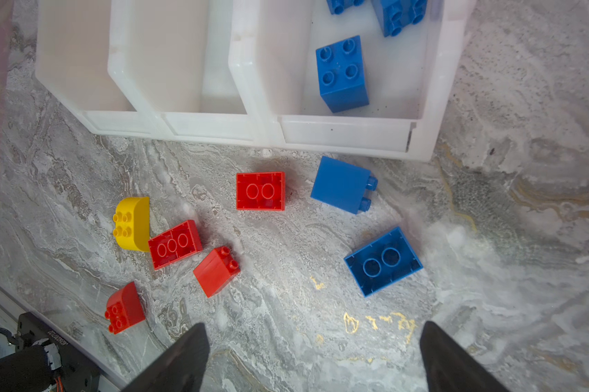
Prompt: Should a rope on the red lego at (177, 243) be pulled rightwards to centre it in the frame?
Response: yes

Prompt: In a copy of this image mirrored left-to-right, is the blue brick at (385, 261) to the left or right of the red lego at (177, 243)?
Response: left

